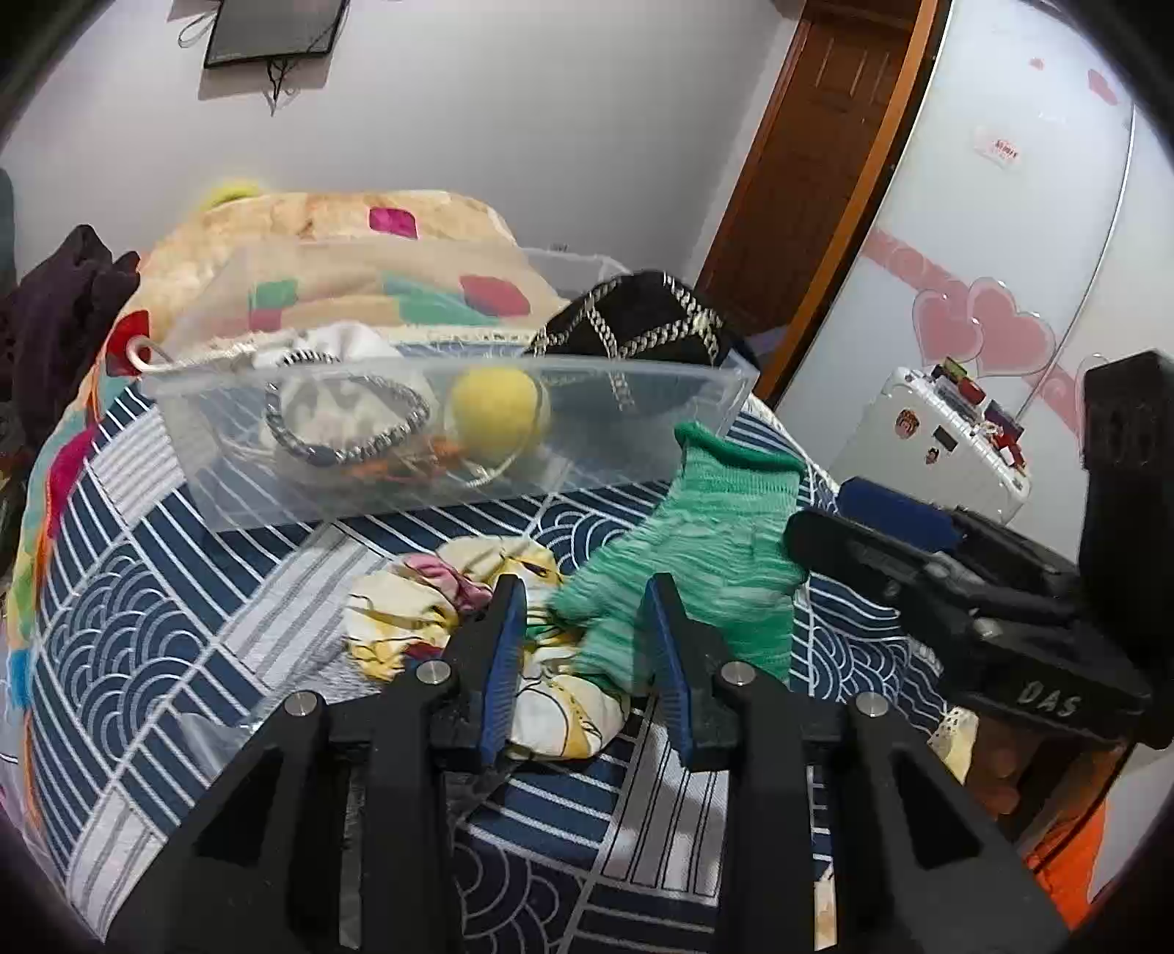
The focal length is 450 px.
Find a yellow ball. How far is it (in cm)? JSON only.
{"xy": [499, 412], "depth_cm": 16.1}
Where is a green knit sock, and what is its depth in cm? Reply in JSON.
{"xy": [715, 531], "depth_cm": 14.7}
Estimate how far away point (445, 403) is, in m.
0.148
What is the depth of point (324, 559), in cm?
14.9
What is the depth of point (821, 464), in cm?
126.8
